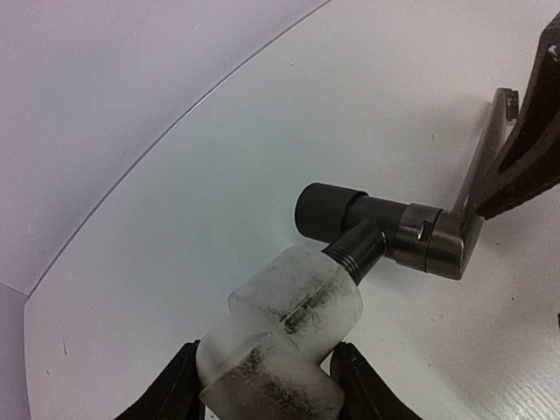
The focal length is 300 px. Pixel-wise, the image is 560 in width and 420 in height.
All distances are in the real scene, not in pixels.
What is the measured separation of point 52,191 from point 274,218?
416mm

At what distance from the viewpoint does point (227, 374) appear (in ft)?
0.215

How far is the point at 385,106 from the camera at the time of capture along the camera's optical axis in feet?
0.843

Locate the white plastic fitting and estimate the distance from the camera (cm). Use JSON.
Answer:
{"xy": [284, 324], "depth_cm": 7.4}

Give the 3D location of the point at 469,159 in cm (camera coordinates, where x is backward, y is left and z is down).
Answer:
(-19.2, -15.0, -3.4)

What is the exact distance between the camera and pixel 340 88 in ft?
0.980

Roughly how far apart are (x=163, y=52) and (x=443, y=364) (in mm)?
503

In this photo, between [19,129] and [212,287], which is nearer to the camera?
[212,287]

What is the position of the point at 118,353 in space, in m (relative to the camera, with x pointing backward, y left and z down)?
(-0.253, 0.159, 0.154)

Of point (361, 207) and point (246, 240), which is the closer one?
point (361, 207)

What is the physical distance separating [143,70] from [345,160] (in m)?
0.351

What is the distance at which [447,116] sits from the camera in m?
0.219

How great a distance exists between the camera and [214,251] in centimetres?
26.3

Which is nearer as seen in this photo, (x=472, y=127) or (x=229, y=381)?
(x=229, y=381)

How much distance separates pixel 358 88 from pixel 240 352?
0.940 feet

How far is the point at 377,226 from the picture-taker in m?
0.114

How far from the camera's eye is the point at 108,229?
0.378 m

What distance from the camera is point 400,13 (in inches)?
13.08

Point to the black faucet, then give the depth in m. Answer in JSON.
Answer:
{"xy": [385, 229], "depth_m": 0.113}
